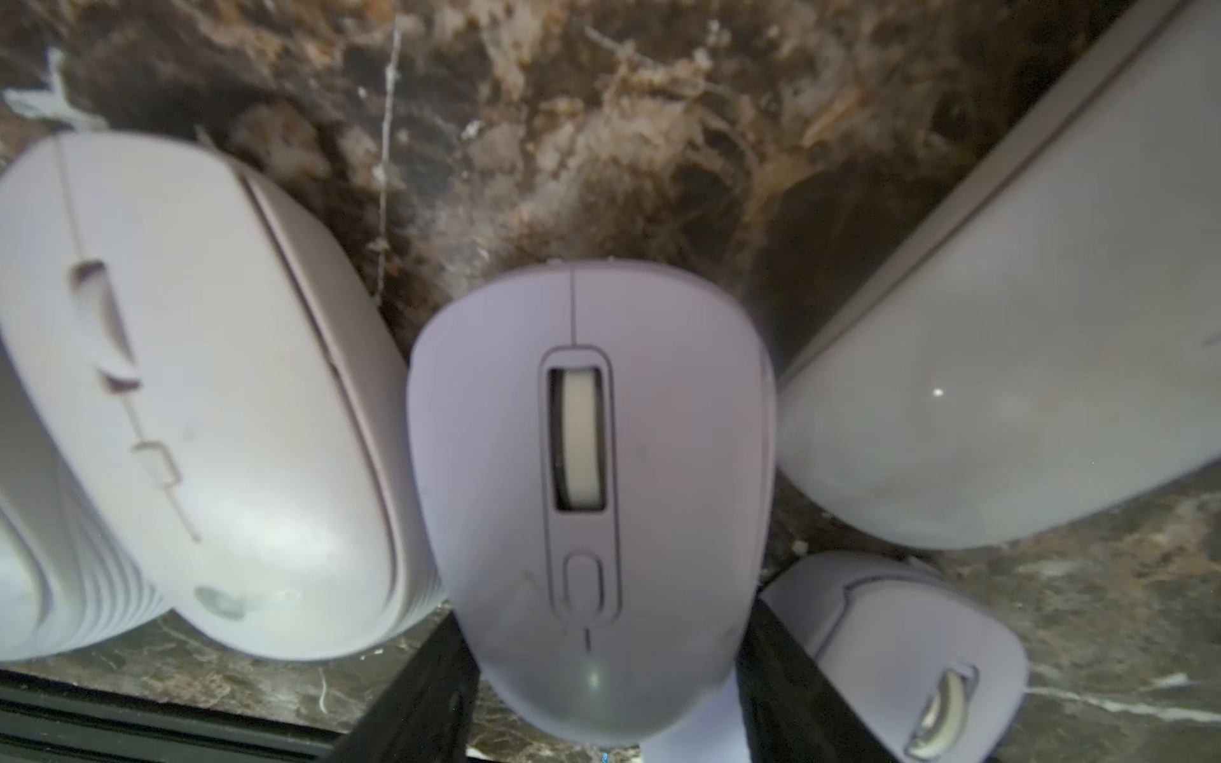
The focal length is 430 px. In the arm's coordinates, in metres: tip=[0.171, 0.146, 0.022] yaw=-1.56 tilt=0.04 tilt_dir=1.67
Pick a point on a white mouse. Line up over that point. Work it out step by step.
White mouse: at (196, 395)
Where the gripper would land: (610, 623)
Offset right in the picture: about -0.061 m
Offset up in the picture: about 0.058 m
Picture right, in the arm's axes = (cos(yaw), sin(yaw)) = (cos(-1.56), sin(-1.56)) = (0.011, -1.000)
Picture up, in the arm's axes = (-sin(yaw), cos(yaw)) = (1.000, 0.011)
Move = offset right * picture right + offset up * picture up = -0.061 * (0.011, -1.000) + 0.058 * (1.000, 0.011) = (0.057, 0.062) m
Goal = tip + move = (0.171, 0.146) + (0.057, 0.062) = (0.228, 0.208) m
Distance to move = sqrt(0.057^2 + 0.062^2) = 0.084 m
Already lined up (within 0.02 m)? 0.084 >= 0.02, so no
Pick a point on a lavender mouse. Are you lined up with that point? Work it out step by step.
Lavender mouse: at (587, 475)
Where the gripper would land: (610, 623)
Offset right in the picture: about -0.003 m
Offset up in the picture: about 0.048 m
Picture right, in the arm's axes = (cos(yaw), sin(yaw)) = (cos(-1.56), sin(-1.56)) = (0.011, -1.000)
Picture up, in the arm's axes = (-sin(yaw), cos(yaw)) = (1.000, 0.011)
Move = offset right * picture right + offset up * picture up = -0.003 * (0.011, -1.000) + 0.048 * (1.000, 0.011) = (0.048, 0.004) m
Goal = tip + move = (0.171, 0.146) + (0.048, 0.004) = (0.219, 0.150) m
Distance to move = sqrt(0.048^2 + 0.004^2) = 0.048 m
Lined up (within 0.02 m)? 0.048 >= 0.02, so no
